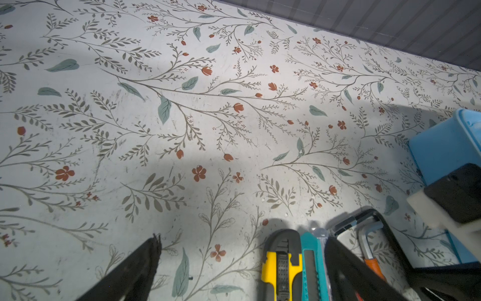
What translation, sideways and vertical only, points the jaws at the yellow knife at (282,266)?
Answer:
Go 0.041 m right and 0.077 m down.
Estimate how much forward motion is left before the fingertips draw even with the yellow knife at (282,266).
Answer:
Roughly 0.036 m.
